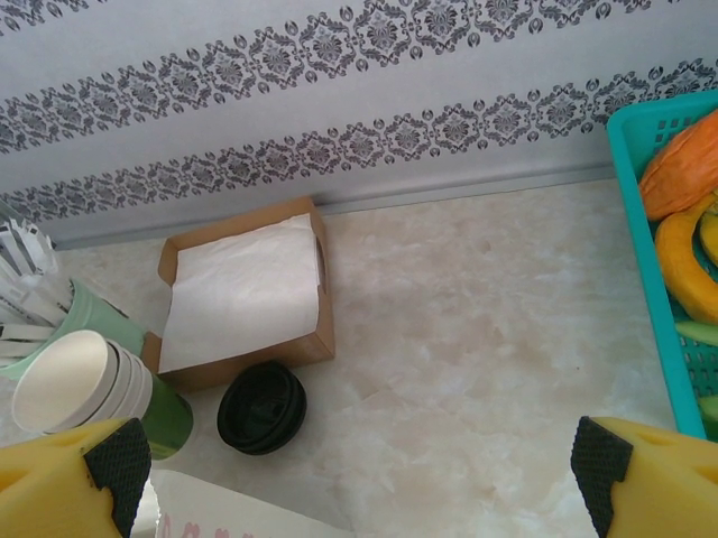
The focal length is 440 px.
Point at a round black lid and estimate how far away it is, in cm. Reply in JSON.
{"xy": [261, 407], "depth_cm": 44.9}
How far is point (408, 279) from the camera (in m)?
0.51
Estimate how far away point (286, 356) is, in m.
0.46
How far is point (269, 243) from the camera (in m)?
0.57
